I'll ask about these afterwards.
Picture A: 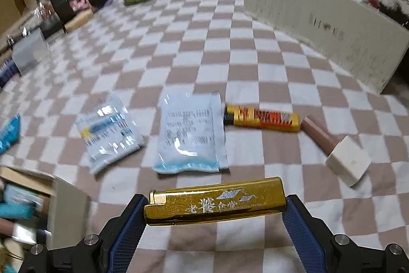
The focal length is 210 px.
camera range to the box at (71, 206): 6 in
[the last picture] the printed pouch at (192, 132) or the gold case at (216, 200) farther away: The printed pouch
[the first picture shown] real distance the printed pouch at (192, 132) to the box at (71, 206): 5 in
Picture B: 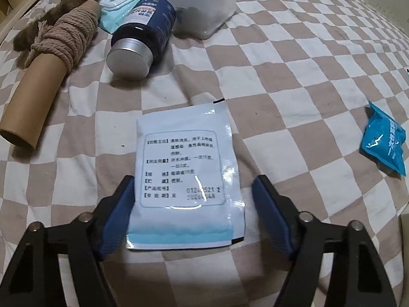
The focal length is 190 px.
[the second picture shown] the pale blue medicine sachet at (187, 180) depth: 4 in
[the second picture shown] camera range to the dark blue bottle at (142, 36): 6 in
